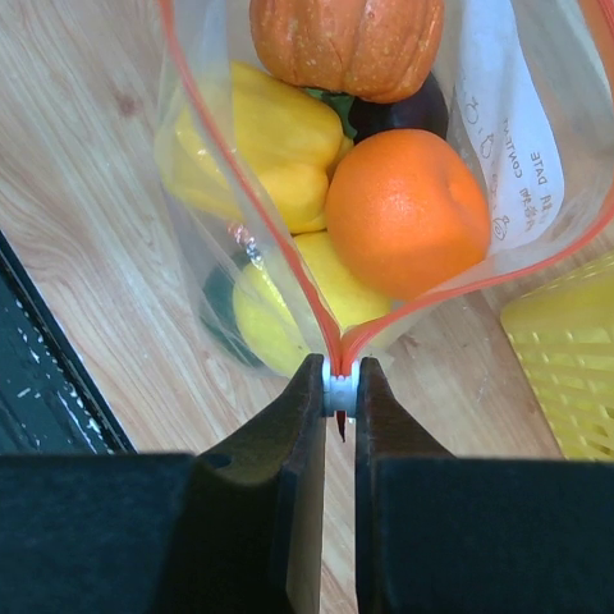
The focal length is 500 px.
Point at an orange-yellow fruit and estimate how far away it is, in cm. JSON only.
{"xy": [404, 207], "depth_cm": 19.2}
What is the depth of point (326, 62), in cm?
18.5
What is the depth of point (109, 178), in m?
0.347
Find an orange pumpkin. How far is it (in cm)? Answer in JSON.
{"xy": [371, 50], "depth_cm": 18.2}
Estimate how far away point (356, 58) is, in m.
0.184
